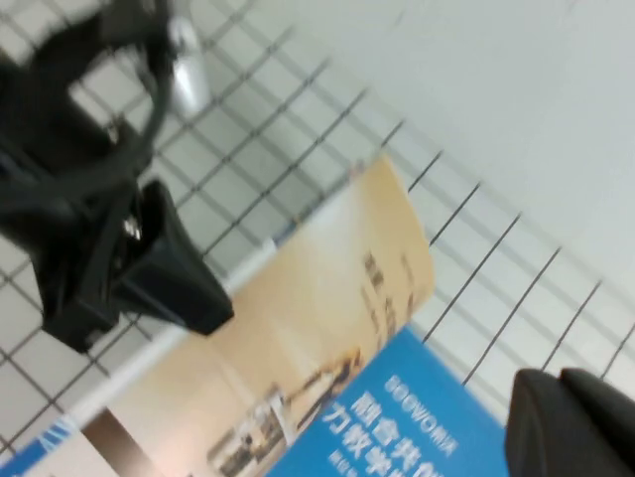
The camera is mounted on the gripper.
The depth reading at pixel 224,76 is 0.589 meters.
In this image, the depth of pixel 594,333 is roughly 0.558 meters.
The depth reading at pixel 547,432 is 0.091 meters.
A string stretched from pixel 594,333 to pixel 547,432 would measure 0.519 meters.
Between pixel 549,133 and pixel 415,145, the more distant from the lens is pixel 415,145.
